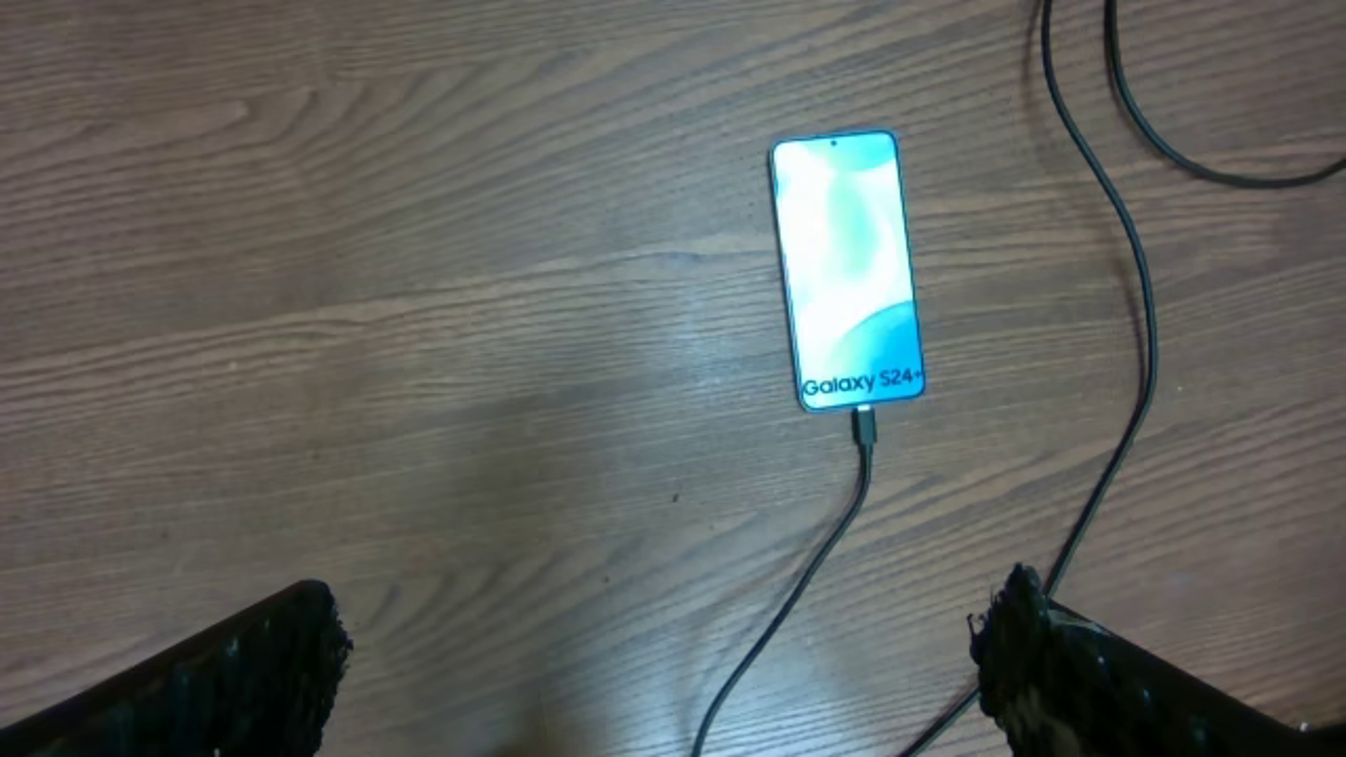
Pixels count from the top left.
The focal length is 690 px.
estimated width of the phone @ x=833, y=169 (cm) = 7
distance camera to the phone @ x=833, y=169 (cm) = 40
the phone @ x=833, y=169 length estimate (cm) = 16
